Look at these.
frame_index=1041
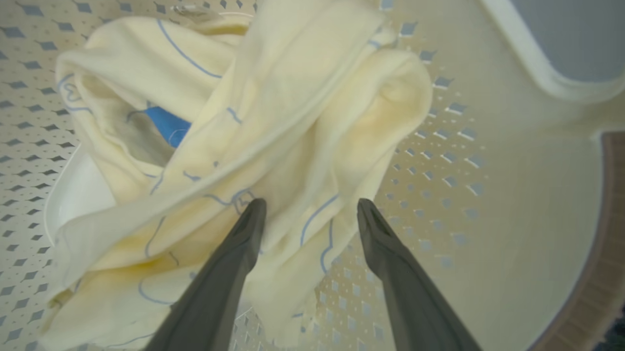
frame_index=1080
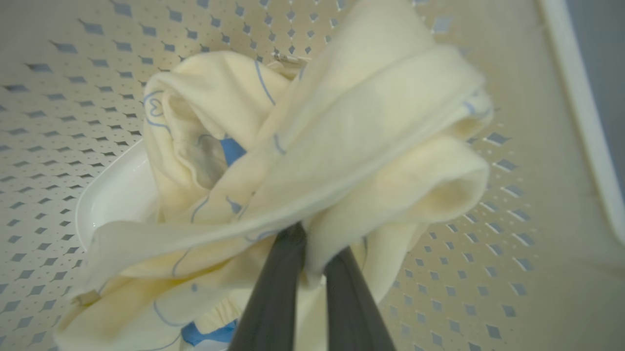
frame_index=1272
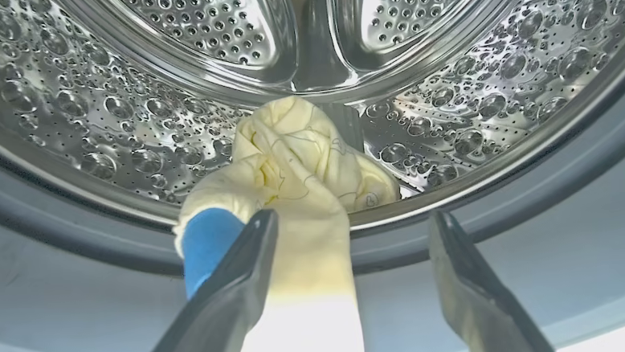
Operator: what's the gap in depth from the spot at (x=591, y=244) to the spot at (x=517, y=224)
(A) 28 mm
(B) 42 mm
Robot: A
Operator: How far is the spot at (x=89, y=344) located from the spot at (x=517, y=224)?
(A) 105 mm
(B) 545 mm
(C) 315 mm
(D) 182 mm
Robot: D
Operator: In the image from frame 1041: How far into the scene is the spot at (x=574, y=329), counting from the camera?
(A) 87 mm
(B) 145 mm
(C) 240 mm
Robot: C
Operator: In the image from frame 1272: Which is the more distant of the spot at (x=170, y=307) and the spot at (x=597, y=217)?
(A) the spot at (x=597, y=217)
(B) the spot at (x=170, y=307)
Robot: B
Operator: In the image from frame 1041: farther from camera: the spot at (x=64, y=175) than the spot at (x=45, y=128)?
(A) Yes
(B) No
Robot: A
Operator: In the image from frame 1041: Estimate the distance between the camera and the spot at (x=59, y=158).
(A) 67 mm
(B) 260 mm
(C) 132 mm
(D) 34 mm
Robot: C
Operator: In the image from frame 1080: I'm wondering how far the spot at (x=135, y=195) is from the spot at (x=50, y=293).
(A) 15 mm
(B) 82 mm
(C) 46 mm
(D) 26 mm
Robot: B
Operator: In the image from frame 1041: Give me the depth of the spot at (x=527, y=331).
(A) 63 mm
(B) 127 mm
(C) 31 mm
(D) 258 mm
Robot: D
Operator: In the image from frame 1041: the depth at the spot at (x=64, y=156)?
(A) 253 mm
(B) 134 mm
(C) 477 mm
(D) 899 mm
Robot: B
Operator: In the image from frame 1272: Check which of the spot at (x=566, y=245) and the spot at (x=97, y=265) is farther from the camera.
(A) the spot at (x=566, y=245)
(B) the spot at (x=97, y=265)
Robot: B
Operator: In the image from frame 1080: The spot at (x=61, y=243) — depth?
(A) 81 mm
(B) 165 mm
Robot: B
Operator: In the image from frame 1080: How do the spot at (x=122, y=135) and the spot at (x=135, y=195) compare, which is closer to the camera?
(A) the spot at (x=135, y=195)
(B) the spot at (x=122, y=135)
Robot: B
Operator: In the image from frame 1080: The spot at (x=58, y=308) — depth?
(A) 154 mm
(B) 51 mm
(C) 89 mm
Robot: A
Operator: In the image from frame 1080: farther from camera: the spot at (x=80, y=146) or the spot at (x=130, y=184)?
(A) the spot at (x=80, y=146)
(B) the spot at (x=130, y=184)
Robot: B
